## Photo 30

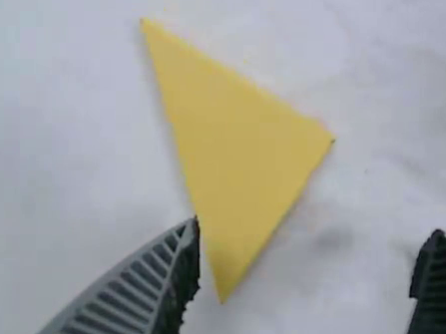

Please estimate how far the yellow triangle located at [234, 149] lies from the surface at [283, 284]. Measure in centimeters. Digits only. 5.2
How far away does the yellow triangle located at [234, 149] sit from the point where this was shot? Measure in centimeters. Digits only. 15.6
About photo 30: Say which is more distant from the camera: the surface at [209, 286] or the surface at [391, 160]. surface at [209, 286]
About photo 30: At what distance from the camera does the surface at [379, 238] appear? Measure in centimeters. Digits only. 15.2
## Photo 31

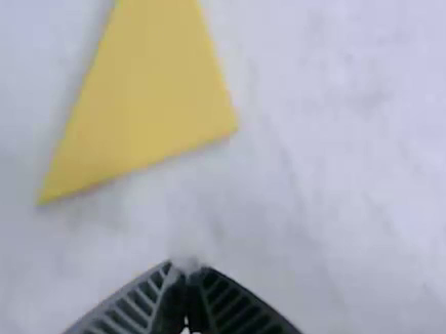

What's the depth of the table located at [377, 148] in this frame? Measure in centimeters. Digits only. 16.0
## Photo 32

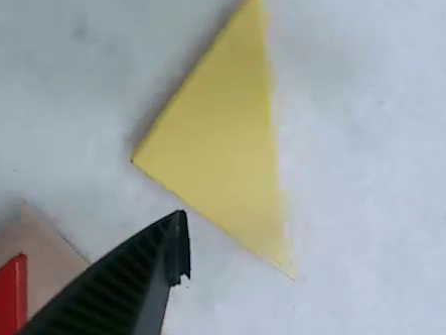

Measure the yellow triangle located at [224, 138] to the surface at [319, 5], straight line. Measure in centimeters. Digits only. 5.4
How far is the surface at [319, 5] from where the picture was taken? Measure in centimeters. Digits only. 15.0
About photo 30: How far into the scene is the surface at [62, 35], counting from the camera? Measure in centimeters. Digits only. 16.0
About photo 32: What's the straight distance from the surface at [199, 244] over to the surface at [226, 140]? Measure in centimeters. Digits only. 4.2
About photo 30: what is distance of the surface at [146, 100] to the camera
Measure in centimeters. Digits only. 15.8
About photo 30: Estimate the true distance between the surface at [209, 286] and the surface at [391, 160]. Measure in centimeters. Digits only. 8.0
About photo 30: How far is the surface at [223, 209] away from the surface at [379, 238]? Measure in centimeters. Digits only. 5.4
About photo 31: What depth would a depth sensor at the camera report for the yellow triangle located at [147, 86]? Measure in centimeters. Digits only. 15.8
